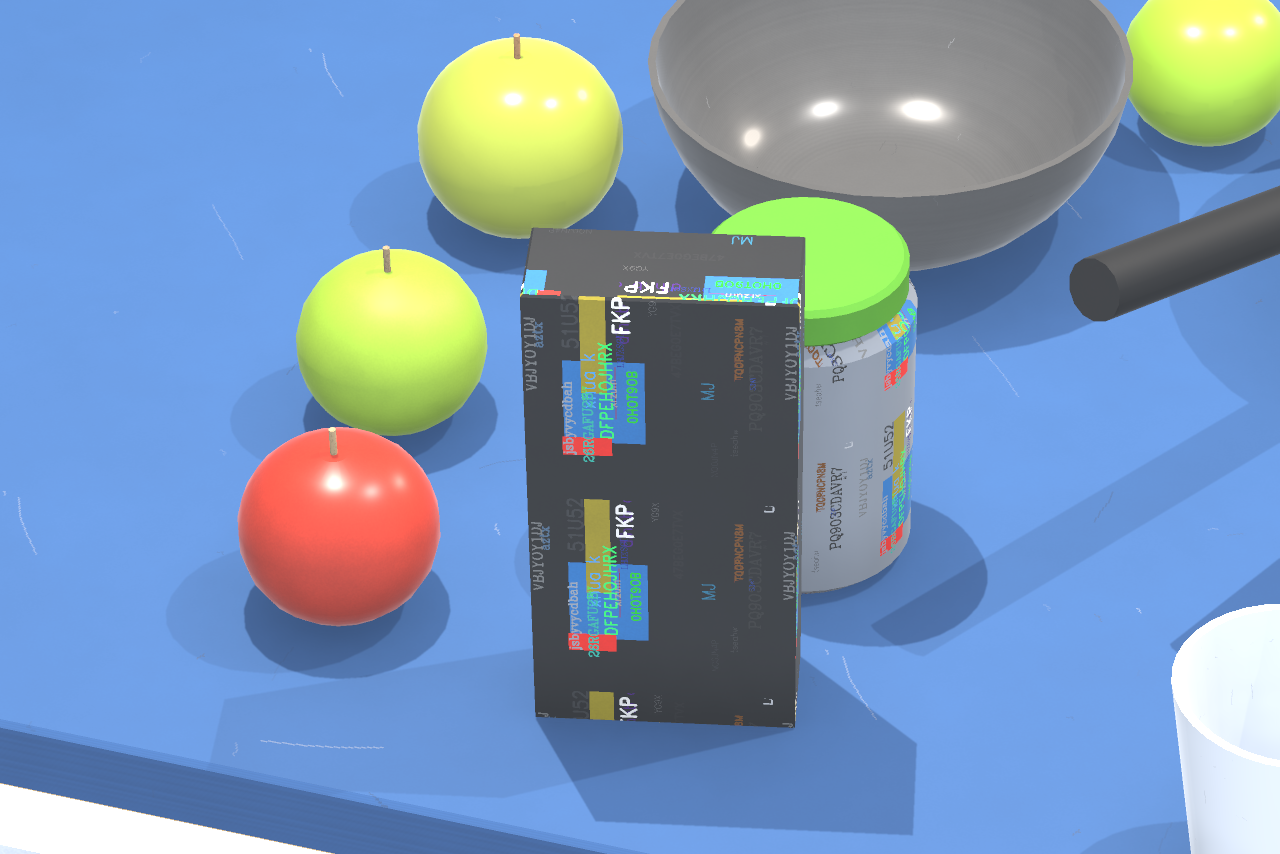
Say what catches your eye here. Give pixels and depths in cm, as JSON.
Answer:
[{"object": "bowl", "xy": [896, 108], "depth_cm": 173.9}]

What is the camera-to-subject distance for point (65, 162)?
5.692ft

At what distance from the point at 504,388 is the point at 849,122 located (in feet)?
0.697

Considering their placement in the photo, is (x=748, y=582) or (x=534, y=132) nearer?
(x=748, y=582)

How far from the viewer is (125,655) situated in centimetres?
149.4

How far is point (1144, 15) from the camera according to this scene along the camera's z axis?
1.712 m

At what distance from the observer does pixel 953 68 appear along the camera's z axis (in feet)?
5.699

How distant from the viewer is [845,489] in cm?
148.2

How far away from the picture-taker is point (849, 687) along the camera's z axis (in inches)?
58.09

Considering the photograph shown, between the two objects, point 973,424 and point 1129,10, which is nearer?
point 973,424

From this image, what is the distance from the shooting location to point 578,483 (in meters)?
1.402

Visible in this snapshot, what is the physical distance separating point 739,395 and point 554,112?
29.6 cm

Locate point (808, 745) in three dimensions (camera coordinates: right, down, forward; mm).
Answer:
(56, 107, 1452)

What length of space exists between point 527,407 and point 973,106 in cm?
40.4

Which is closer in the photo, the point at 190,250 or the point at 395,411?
the point at 395,411

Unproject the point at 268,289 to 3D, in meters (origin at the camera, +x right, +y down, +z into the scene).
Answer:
(-0.143, -0.053, 1.664)

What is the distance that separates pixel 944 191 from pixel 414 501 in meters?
0.246

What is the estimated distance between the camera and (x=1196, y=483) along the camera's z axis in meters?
1.562
